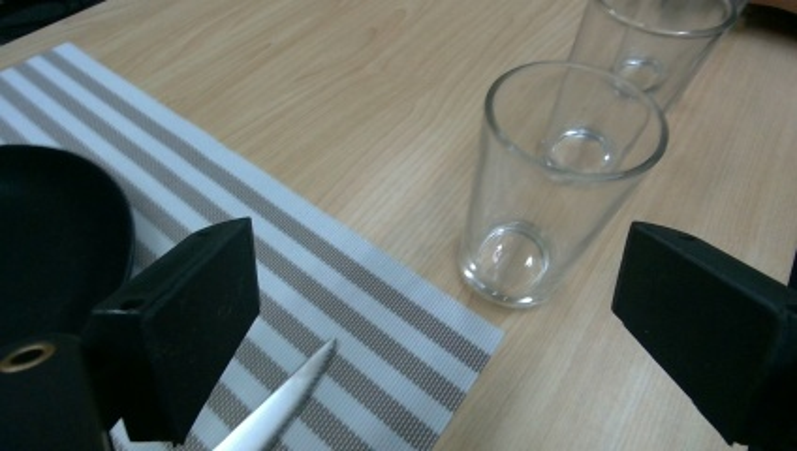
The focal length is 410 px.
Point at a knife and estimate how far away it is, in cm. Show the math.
Location: (297, 391)
Edge pixels: (272, 393), (294, 416)
Apparent span = sqrt((294 - 272)^2 + (416 - 393)^2) = 32 px
Actual span: about 1.5 cm
Depth = focal length * actual span / apparent span = 410 * 1.5 / 32 = 19.2 cm
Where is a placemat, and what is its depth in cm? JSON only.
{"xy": [341, 294], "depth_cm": 22.4}
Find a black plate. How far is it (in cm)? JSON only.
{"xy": [64, 209], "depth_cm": 24.2}
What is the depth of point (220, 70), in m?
0.34
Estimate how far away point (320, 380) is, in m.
0.20
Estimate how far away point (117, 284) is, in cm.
20.1
